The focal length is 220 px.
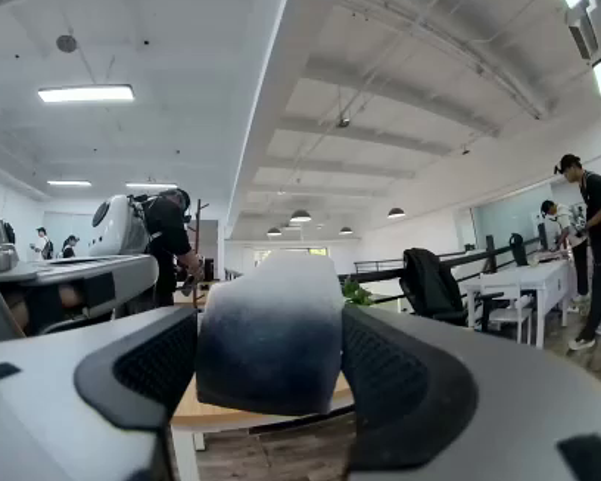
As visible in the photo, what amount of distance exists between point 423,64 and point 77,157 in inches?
291.14

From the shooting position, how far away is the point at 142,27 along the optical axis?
139.5cm

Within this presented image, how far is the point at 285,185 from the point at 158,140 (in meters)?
3.568

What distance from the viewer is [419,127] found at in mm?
4244

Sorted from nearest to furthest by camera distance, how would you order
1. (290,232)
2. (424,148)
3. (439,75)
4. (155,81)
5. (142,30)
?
(142,30) < (155,81) < (439,75) < (424,148) < (290,232)

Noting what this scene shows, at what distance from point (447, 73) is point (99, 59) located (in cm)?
500.1

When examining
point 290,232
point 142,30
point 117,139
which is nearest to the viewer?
point 142,30

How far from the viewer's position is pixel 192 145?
4117 mm

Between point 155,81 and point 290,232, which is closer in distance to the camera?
point 155,81

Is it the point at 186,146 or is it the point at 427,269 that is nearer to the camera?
the point at 427,269

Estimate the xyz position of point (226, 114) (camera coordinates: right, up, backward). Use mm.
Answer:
(-1256, 2159, -3304)

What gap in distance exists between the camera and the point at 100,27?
3.865 ft

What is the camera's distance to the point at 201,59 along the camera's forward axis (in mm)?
2096

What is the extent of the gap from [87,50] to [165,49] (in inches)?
42.68

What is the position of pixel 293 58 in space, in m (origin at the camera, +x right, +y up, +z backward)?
(-0.008, 0.928, -0.921)

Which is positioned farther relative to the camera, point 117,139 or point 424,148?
point 424,148

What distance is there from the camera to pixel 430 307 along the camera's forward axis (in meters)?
1.589

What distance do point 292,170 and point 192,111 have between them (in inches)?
118.20

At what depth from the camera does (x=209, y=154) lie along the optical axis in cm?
457.3

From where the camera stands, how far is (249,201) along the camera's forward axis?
647.9 centimetres

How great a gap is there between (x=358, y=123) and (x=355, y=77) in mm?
1388

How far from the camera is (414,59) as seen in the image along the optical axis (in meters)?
2.350

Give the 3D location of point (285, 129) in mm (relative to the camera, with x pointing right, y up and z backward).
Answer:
(-249, 2034, -3762)
